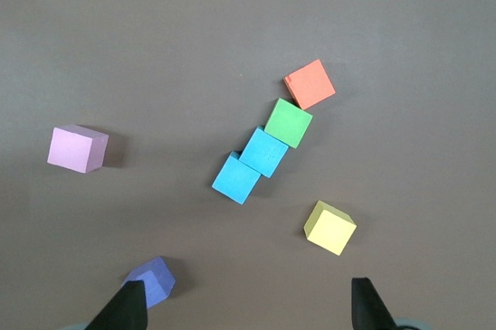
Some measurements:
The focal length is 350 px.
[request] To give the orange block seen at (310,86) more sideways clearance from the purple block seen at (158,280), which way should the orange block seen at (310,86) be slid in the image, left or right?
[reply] right
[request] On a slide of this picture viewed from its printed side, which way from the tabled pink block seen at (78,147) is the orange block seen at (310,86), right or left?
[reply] right
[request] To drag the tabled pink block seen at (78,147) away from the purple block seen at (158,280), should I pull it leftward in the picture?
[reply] yes
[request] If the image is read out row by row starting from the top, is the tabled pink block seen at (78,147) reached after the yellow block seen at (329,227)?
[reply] no
